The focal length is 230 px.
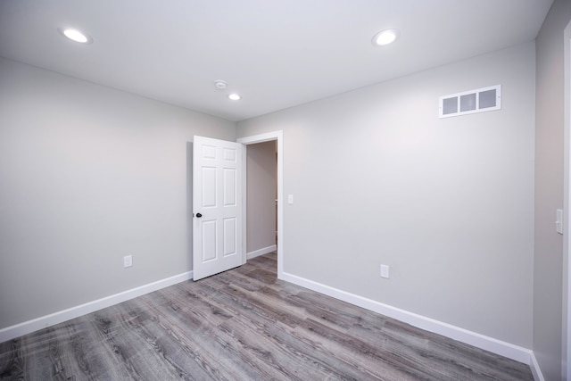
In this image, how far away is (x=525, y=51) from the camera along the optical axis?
172cm

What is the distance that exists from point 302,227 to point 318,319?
3.70 feet

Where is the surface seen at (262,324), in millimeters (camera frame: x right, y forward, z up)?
(-219, 2201, -1287)

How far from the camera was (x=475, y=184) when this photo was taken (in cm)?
190

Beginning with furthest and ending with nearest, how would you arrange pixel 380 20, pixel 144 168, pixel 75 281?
pixel 144 168, pixel 75 281, pixel 380 20

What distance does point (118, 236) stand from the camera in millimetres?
2596

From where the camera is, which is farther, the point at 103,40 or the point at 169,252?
the point at 169,252

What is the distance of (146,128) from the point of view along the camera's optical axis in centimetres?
284

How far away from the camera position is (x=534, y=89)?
168cm

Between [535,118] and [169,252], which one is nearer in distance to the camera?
[535,118]

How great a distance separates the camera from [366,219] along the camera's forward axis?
2.50m

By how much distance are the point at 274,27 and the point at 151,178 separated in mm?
2284

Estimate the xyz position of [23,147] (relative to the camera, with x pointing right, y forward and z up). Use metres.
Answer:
(-2.33, 2.04, 0.38)

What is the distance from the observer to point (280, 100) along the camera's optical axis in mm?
2918

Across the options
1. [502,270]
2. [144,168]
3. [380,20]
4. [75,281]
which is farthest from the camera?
[144,168]

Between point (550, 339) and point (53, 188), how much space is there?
4.00 metres

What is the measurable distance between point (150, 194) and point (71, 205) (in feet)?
2.42

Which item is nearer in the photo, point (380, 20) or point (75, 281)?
point (380, 20)

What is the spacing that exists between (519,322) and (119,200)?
3.88 meters

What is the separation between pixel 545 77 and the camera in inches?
59.1

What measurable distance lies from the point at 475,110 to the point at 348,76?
3.69 ft

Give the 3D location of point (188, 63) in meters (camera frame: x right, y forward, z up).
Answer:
(-0.87, 2.05, 1.13)

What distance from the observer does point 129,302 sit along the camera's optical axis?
259 centimetres
